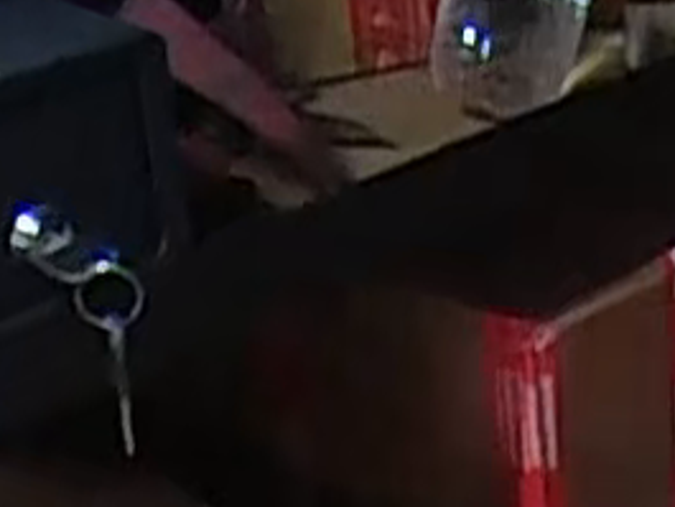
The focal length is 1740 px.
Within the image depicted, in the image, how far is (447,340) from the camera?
90.7 cm

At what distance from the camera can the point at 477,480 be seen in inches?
40.15

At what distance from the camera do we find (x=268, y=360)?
929 mm

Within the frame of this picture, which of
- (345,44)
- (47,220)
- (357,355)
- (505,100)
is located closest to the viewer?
(47,220)

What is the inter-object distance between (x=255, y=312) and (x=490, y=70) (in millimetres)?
218

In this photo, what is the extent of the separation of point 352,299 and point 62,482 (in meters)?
0.182

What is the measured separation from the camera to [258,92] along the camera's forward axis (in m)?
0.698

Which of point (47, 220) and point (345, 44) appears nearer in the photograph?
point (47, 220)

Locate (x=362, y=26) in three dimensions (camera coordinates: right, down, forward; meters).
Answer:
(0.012, -0.107, 0.826)

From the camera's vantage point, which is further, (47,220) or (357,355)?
(357,355)

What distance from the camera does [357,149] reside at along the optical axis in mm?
741

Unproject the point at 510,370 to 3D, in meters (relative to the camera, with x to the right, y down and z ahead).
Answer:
(0.079, 0.054, 0.798)

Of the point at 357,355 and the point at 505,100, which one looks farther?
the point at 357,355

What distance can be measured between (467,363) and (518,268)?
0.245 ft

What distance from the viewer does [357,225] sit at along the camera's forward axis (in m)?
0.778

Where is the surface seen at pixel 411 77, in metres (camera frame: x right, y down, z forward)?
(0.035, -0.083, 0.823)

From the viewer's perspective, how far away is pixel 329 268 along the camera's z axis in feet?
2.655

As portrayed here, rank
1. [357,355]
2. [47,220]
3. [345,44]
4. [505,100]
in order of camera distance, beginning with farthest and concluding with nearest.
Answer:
[357,355]
[345,44]
[505,100]
[47,220]

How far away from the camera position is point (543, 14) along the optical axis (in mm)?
755

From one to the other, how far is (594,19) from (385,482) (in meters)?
0.338

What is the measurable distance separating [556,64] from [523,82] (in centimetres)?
3.8

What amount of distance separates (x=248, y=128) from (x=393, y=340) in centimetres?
24.6

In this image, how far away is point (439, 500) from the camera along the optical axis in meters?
1.032
